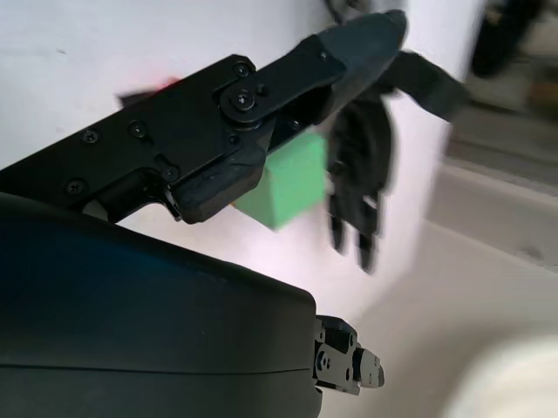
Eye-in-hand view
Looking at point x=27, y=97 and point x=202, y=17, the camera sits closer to point x=27, y=97.
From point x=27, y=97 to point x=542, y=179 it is 81.1 inches.
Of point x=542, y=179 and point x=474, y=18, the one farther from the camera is point x=542, y=179.
